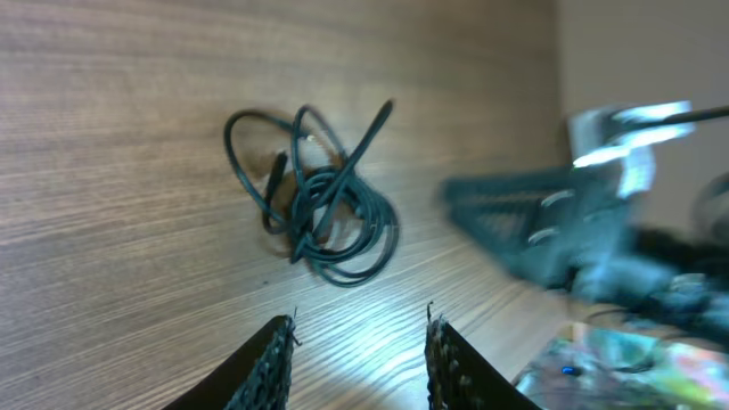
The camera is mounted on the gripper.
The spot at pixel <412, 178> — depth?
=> I'd say 45 cm.
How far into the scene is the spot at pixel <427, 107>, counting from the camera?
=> Its depth is about 47 cm.
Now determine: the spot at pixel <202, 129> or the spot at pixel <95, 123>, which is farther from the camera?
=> Farther: the spot at pixel <202, 129>
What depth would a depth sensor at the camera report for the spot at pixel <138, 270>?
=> The camera is 26 cm from the spot at pixel <138, 270>.
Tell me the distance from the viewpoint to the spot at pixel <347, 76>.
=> About 38 cm from the camera.
